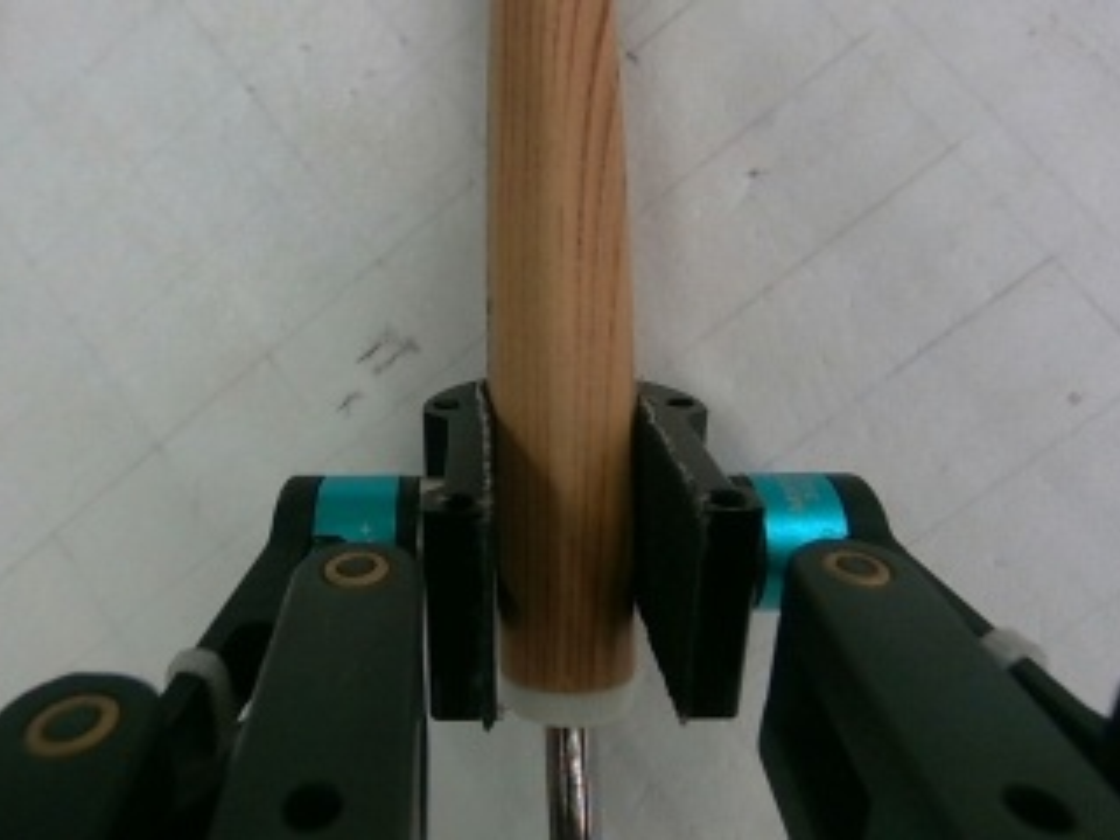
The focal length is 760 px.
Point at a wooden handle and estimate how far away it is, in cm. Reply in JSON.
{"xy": [558, 236], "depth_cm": 8.3}
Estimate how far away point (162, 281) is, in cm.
12.3
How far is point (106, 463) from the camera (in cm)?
12.4
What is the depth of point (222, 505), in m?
0.120
